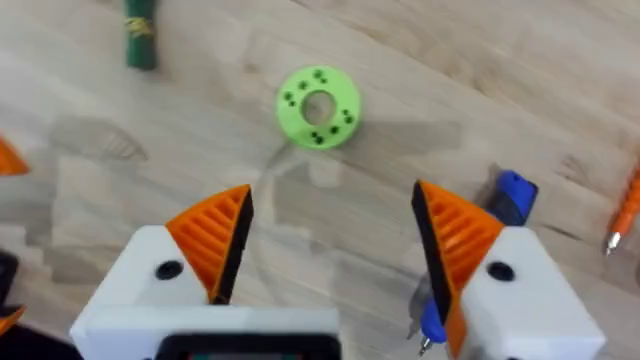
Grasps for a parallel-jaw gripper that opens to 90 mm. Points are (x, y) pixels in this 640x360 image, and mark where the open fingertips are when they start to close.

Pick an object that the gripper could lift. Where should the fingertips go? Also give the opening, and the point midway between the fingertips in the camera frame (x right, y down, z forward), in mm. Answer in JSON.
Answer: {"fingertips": [[269, 98], [317, 109]], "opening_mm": 53, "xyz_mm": [-34, -77, 399]}

